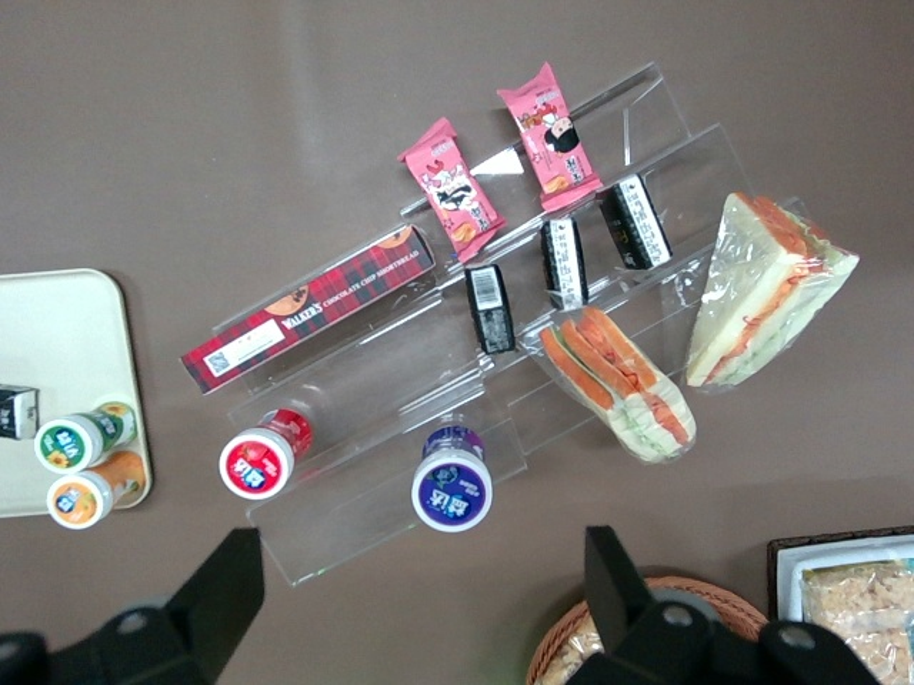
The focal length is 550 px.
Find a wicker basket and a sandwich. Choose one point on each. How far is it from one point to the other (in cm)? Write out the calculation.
Wicker basket: pixel (740, 617), depth ≈ 57.9 cm
Sandwich: pixel (776, 270), depth ≈ 33.4 cm
Difference across the image ≈ 35.2 cm
Depth difference = 57.9 − 33.4 = 24.5 cm
Straight-line distance = √(difference across the image² + depth difference²) = √(35.2² + 24.5²) = 42.9 cm
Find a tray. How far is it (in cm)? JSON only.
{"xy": [64, 341], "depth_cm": 59.0}
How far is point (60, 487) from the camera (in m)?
0.524
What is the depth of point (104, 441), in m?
0.543
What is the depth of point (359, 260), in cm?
46.8
